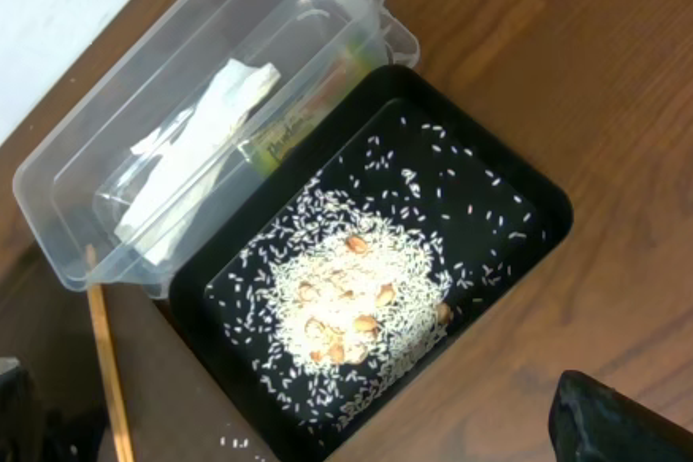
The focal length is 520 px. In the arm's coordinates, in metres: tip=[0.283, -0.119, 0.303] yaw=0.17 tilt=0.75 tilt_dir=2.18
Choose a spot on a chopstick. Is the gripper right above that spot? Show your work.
Chopstick: pixel (113, 369)
Where the gripper would land: (447, 366)
Error right in the image ≈ -0.296 m
Error up in the image ≈ -0.008 m
Image right, in the arm's axes = (cos(yaw), sin(yaw)) = (cos(0.17), sin(0.17)) = (0.986, 0.169)
Image up, in the arm's axes = (-sin(yaw), cos(yaw)) = (-0.169, 0.986)
Move = error right · image right + error up · image up = -0.296 · (0.986, 0.169) + (-0.008) · (-0.169, 0.986) = (-0.291, -0.058) m
Goal = tip + move = (0.283, -0.119) + (-0.291, -0.058) = (-0.008, -0.177) m
Distance to move = √((-0.291)² + (-0.058)²) = 0.297 m
Lined up (within 0.02 m)? 0.297 ≥ 0.02, so no
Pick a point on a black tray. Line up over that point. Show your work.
Black tray: pixel (493, 188)
Where the gripper would land: (447, 366)
Error right in the image ≈ 0.042 m
Error up in the image ≈ 0.131 m
Image right, in the arm's axes = (cos(yaw), sin(yaw)) = (cos(0.17), sin(0.17)) = (0.986, 0.169)
Image up, in the arm's axes = (-sin(yaw), cos(yaw)) = (-0.169, 0.986)
Move = error right · image right + error up · image up = 0.042 · (0.986, 0.169) + 0.131 · (-0.169, 0.986) = (0.019, 0.136) m
Goal = tip + move = (0.283, -0.119) + (0.019, 0.136) = (0.302, 0.017) m
Distance to move = √(0.019² + 0.136²) = 0.137 m
Lined up to begin with (within 0.02 m)? 0.137 ≥ 0.02, so no
